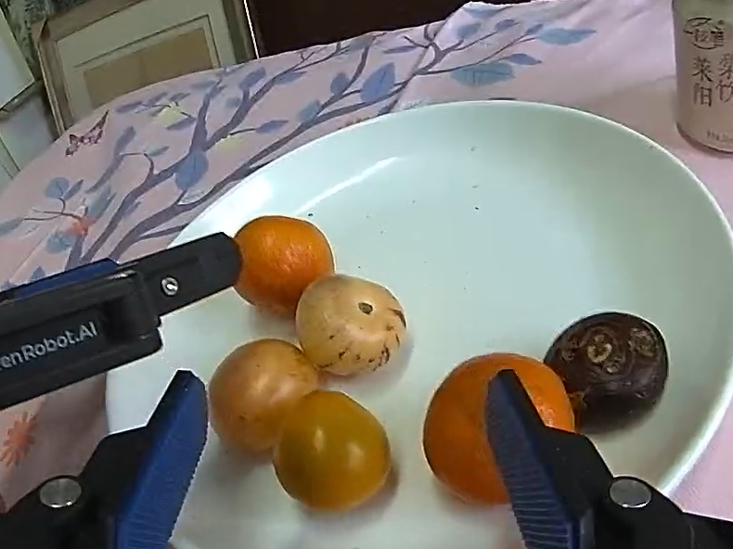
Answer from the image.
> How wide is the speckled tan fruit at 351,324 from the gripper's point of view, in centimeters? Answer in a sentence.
The width across the speckled tan fruit at 351,324 works out to 4.1 centimeters.
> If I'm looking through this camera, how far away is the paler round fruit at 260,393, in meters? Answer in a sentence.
Measured from the camera, the paler round fruit at 260,393 is 0.192 meters away.
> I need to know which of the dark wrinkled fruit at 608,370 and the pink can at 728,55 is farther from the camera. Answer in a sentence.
Given the dark wrinkled fruit at 608,370 and the pink can at 728,55, the farther one from the lens is the pink can.
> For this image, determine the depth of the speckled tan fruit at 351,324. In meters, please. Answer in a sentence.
Along the camera's viewing axis, the speckled tan fruit at 351,324 is 0.202 meters out.
